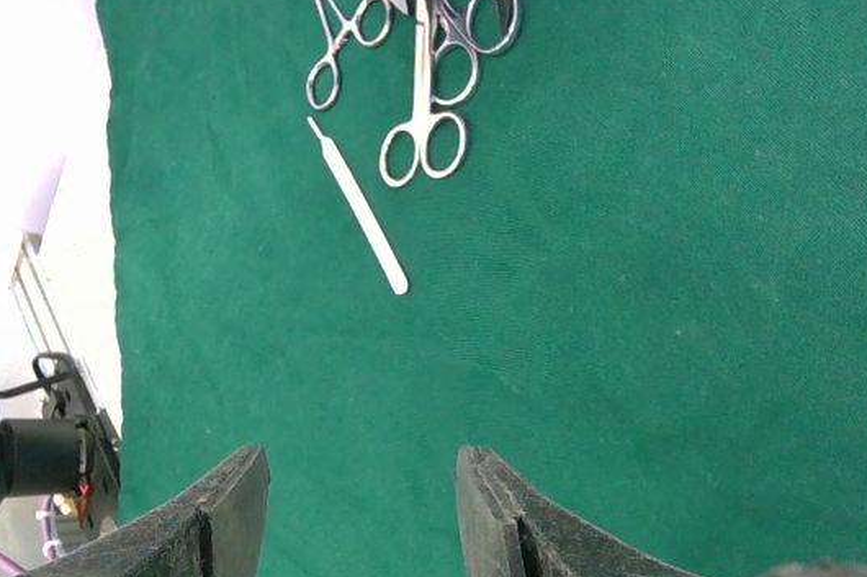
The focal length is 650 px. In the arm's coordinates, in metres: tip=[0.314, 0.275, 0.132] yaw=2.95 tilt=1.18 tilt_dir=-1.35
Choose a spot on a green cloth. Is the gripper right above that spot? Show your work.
Green cloth: pixel (655, 308)
Where the gripper would land: (585, 457)
Offset right in the picture ≈ 0.028 m
Offset up in the picture ≈ 0.049 m
Picture right, in the arm's axes = (cos(yaw), sin(yaw)) = (cos(2.95), sin(2.95)) = (-0.982, 0.190)
Picture up, in the arm's axes = (-sin(yaw), cos(yaw)) = (-0.190, -0.982)
Move = offset right × picture right + offset up × picture up = 0.028 × (-0.982, 0.190) + 0.049 × (-0.190, -0.982) = (-0.037, -0.043) m
New position = tip + move = (0.314, 0.275) + (-0.037, -0.043) = (0.277, 0.232) m
Distance to move = √((-0.037)² + (-0.043)²) = 0.057 m
Lined up (within 0.02 m)? 0.057 ≥ 0.02, so no
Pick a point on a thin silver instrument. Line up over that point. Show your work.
Thin silver instrument: pixel (334, 161)
Where the gripper would land: (585, 457)
Offset right in the picture ≈ -0.129 m
Offset up in the picture ≈ 0.153 m
Picture right, in the arm's axes = (cos(yaw), sin(yaw)) = (cos(2.95), sin(2.95)) = (-0.982, 0.190)
Picture up, in the arm's axes = (-sin(yaw), cos(yaw)) = (-0.190, -0.982)
Move = offset right × picture right + offset up × picture up = -0.129 × (-0.982, 0.190) + 0.153 × (-0.190, -0.982) = (0.098, -0.175) m
New position = tip + move = (0.314, 0.275) + (0.098, -0.175) = (0.412, 0.100) m
Distance to move = √(0.098² + (-0.175)²) = 0.201 m
Already lined up (within 0.02 m)? 0.201 ≥ 0.02, so no
